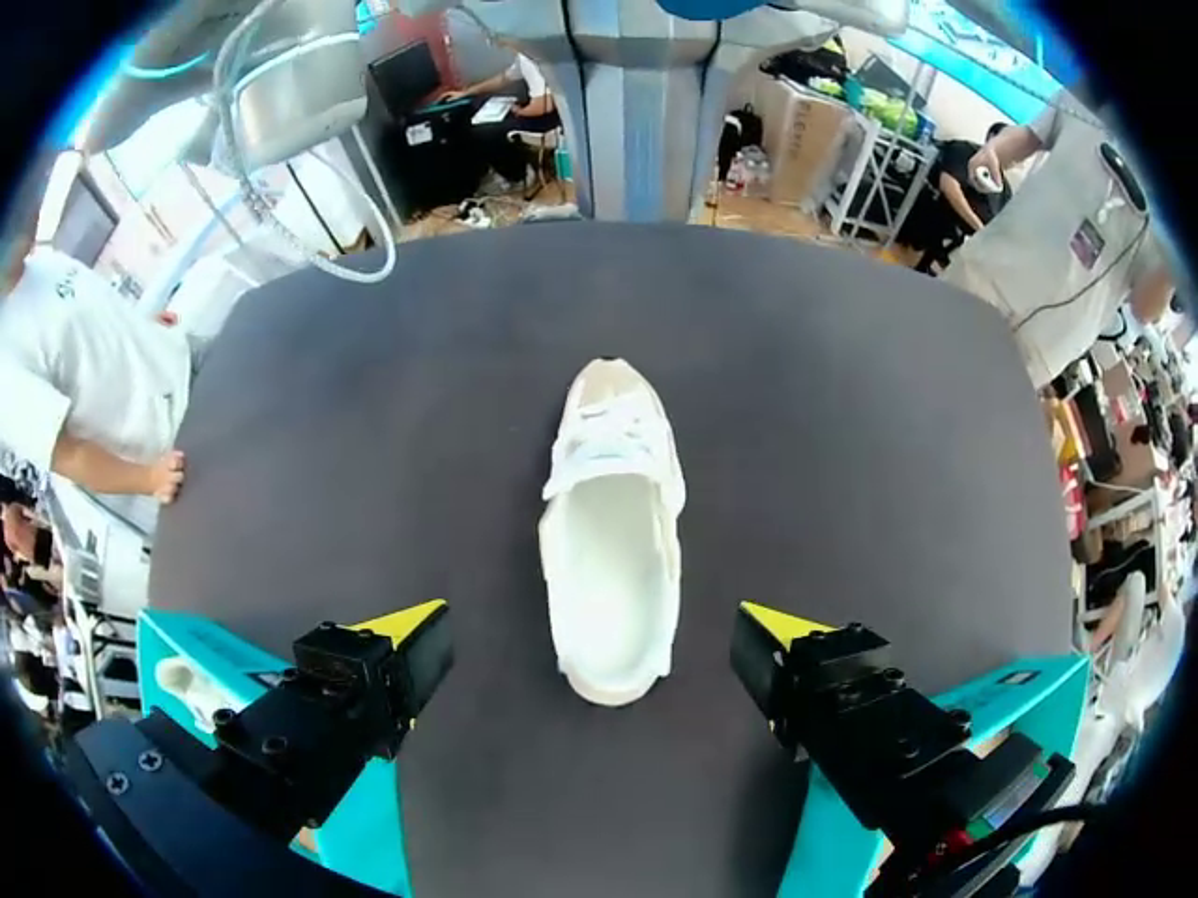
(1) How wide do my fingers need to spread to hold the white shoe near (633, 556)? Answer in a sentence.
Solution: I'd say 88mm.
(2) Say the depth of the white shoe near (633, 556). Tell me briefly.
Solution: 256mm.
